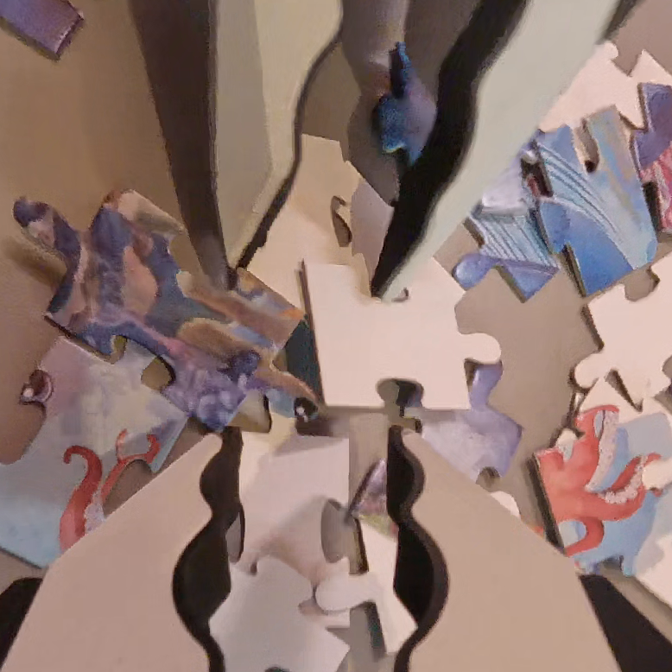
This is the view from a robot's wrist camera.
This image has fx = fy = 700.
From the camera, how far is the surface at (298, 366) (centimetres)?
17.0 cm
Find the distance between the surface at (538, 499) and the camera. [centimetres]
19.3 cm
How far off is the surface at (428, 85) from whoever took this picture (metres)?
0.184 m
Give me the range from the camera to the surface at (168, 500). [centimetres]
10.4 cm
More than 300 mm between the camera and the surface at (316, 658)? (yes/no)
no
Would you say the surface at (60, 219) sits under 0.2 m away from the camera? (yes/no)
yes
